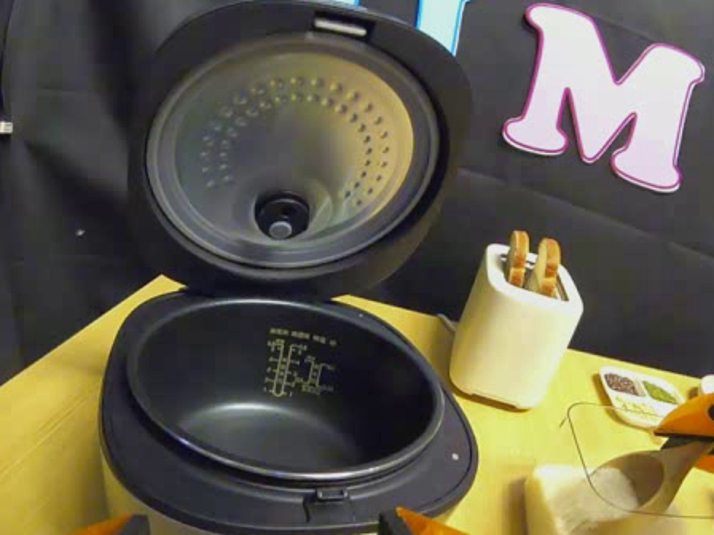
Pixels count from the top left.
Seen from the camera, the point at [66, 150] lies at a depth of 793 mm.
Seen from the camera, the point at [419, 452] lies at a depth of 262 mm.
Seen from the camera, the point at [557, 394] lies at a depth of 647 mm.
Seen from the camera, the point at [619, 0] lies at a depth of 711 mm.
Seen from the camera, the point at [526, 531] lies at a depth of 387 mm.
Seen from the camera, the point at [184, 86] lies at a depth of 285 mm.
